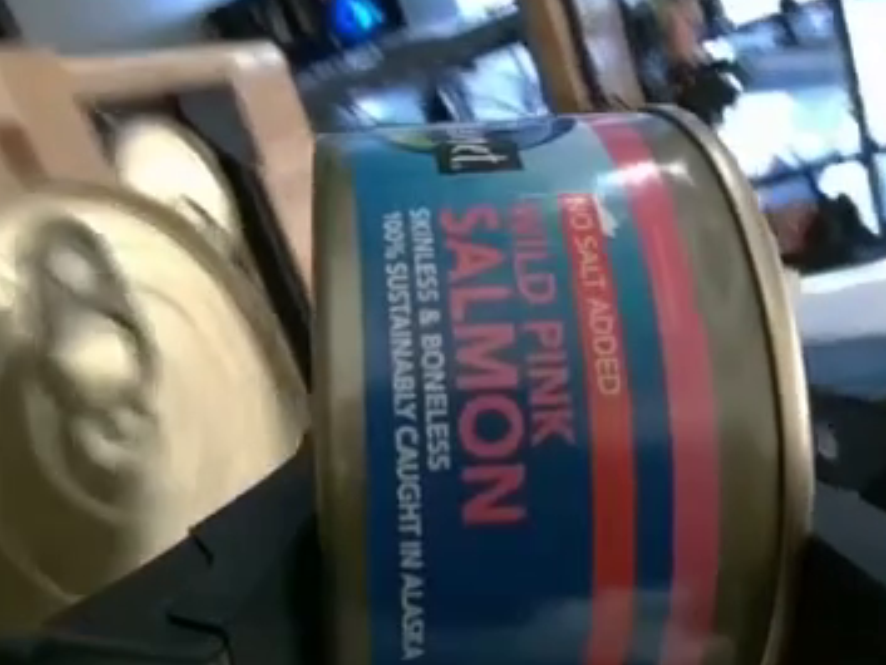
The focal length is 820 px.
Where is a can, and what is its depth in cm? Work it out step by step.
Location: (563, 415)
Edges: (316, 457), (807, 424)
Size in pixels = √((807 − 316)² + (457 − 424)²) = 492 px
Real size ≈ 4.5 cm
Distance = focal length × real size / size in pixels = 820 × 4.5 / 492 = 7.5 cm
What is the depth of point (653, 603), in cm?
7.4
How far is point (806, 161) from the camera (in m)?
3.549
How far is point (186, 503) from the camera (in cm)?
14.0
